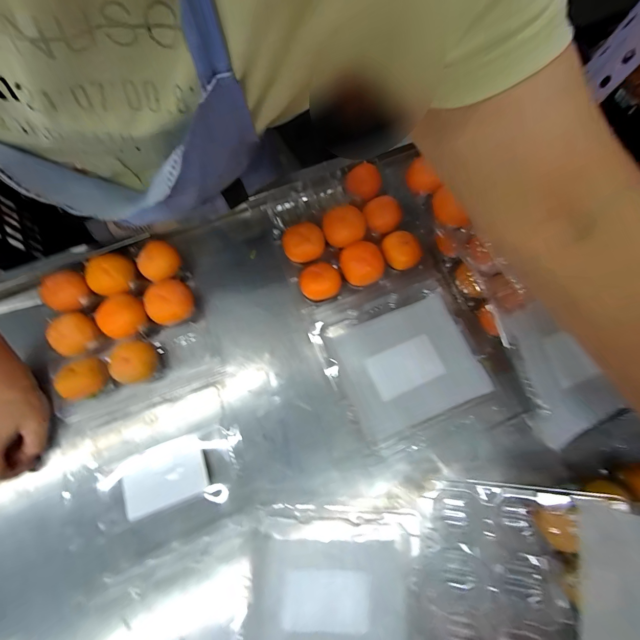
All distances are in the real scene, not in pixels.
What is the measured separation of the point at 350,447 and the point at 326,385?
0.084 meters

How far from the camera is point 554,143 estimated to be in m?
0.154

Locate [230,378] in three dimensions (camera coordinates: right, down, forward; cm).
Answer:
(-12.4, 8.1, 39.7)

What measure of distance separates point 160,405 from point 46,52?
1.172ft

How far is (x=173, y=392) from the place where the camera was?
39.2cm

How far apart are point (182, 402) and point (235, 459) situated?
0.108 meters

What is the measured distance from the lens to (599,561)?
0.297m

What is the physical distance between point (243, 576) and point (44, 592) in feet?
0.748

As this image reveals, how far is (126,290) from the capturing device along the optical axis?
38.7 cm

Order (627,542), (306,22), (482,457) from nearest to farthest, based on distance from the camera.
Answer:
1. (306,22)
2. (627,542)
3. (482,457)

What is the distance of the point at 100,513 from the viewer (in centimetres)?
34.4

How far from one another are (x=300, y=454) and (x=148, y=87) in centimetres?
38.6

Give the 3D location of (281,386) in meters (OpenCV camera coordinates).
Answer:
(-0.053, 0.092, 0.398)

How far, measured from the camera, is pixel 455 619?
329mm

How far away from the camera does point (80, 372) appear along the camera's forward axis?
355 millimetres

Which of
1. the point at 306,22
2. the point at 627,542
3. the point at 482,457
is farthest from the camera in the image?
the point at 482,457

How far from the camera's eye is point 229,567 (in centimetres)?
33.0

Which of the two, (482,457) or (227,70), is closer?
(227,70)

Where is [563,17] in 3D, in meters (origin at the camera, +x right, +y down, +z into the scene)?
(0.111, -0.138, 0.131)

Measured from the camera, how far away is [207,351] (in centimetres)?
40.4

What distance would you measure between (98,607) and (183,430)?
7.83 inches

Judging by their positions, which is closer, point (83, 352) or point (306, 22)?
point (306, 22)
